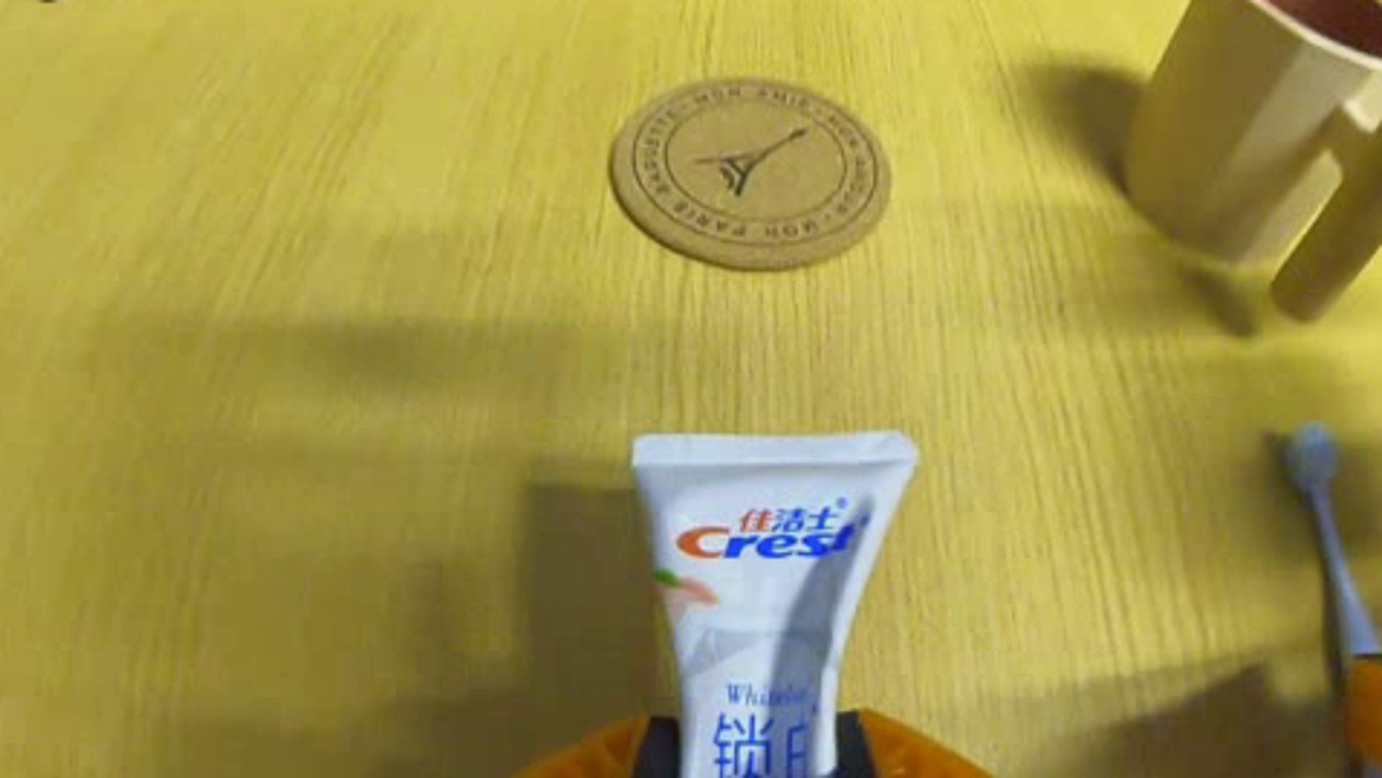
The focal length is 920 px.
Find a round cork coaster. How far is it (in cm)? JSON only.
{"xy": [750, 174], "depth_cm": 29.7}
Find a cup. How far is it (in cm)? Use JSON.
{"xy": [1273, 102], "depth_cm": 24.5}
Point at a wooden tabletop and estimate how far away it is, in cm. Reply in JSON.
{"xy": [131, 420], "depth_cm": 21.0}
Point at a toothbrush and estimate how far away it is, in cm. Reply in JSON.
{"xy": [1340, 594], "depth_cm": 21.9}
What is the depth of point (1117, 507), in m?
0.23
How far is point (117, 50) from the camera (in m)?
0.31
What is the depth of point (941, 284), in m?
0.28
